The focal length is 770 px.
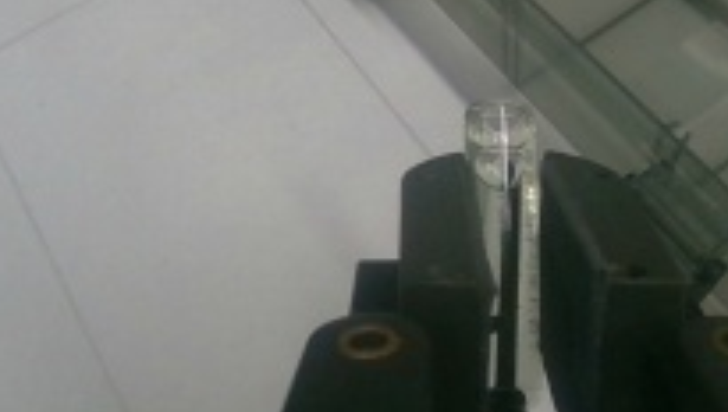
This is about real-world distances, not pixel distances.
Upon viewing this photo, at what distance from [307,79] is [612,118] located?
0.293 feet

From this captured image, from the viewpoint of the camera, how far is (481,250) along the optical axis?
7.9 centimetres

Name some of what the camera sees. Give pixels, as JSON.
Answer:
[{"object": "small clear cylindrical vial", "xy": [498, 165]}]

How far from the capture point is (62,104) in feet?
0.717

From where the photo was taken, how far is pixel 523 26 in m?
0.162

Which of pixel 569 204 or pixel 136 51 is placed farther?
pixel 136 51

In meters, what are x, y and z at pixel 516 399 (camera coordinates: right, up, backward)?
(0.018, -0.022, -0.089)

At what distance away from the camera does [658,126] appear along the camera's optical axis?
0.139m

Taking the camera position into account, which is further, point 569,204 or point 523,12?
point 523,12

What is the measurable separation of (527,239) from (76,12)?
7.29 inches

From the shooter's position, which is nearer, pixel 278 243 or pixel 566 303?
pixel 566 303

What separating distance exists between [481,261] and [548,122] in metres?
0.119

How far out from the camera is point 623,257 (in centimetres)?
7.5

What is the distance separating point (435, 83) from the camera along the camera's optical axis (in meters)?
0.202

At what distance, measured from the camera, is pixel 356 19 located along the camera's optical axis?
0.705 feet

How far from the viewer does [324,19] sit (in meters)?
0.217

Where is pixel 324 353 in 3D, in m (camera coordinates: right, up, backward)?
(-0.003, -0.013, -0.071)
